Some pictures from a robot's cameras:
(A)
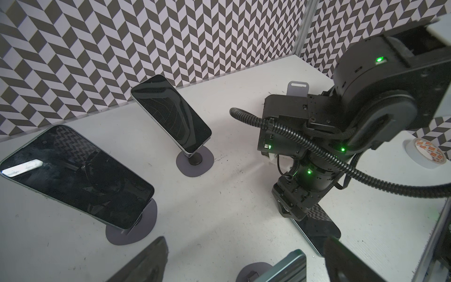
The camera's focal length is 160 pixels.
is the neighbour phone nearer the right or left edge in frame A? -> Right
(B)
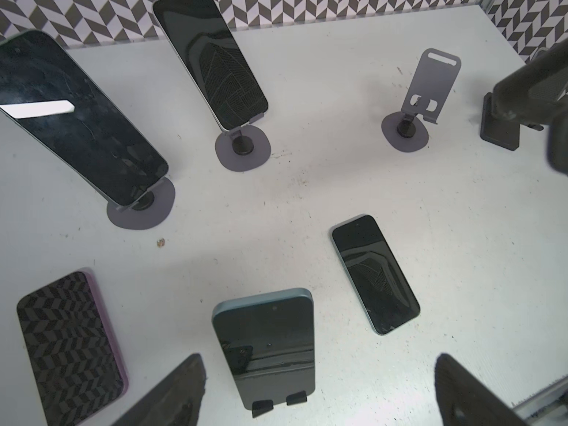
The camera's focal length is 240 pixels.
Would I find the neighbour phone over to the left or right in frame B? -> Left
